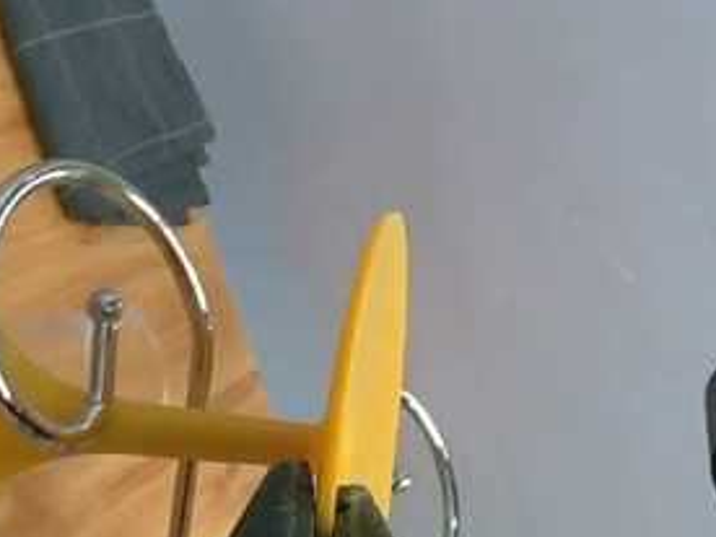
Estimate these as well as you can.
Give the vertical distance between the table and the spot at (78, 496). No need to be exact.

0 mm

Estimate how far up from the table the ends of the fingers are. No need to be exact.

360 mm

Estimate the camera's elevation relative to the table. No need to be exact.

425 mm

